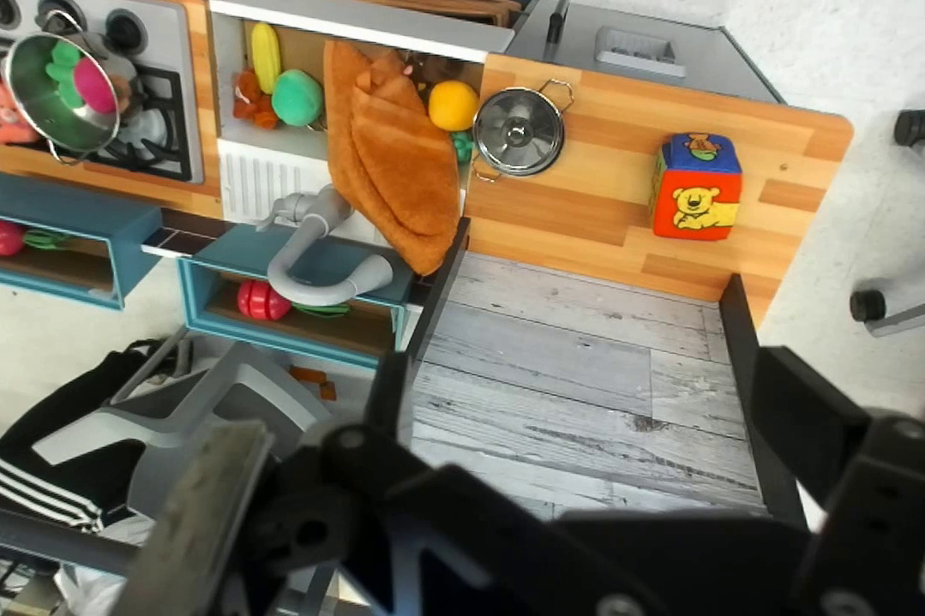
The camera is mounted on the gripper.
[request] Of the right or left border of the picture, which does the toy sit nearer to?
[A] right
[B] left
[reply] [A]
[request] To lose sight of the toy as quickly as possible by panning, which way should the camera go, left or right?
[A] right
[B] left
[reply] [B]
